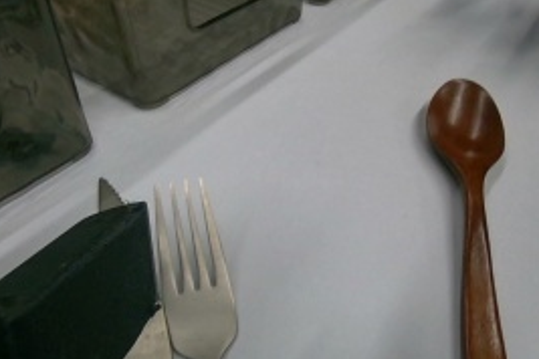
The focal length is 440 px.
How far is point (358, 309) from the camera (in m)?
0.165
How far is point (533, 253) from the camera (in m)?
0.193
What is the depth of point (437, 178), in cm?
21.9
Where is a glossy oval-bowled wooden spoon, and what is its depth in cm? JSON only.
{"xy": [463, 115], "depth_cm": 22.6}
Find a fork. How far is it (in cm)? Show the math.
Location: (200, 305)
Opposite edges: (167, 314), (232, 299)
Size in pixels = √((232 − 167)² + (314 − 299)²) = 67 px
Real size ≈ 2.3 cm
Depth = focal length × real size ÷ size in pixels = 440 × 2.3 ÷ 67 = 15.1 cm
